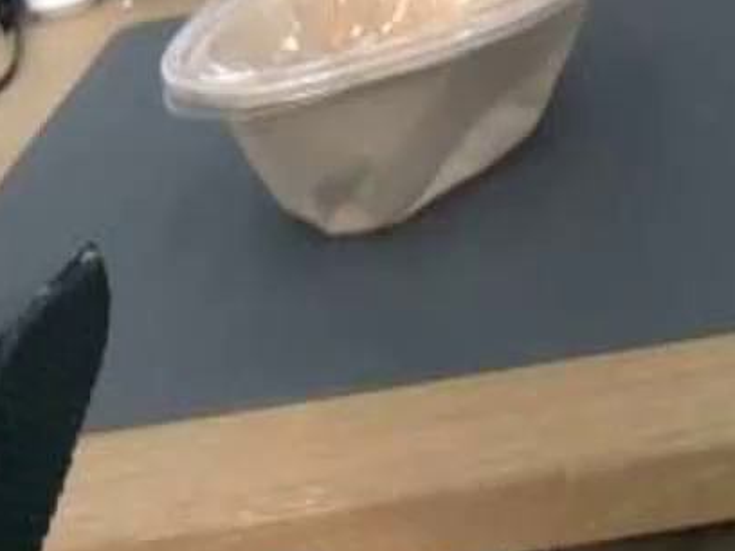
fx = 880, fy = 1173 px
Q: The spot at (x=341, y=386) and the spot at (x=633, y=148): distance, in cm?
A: About 16 cm apart.
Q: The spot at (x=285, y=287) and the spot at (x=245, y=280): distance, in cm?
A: About 2 cm apart.
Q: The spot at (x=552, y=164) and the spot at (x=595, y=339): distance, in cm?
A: About 10 cm apart.
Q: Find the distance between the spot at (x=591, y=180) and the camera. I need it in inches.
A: I'd say 14 in.
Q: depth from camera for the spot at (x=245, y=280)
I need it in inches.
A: The spot at (x=245, y=280) sits about 14 in away.
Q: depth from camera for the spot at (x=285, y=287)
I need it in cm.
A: Looks like 35 cm.
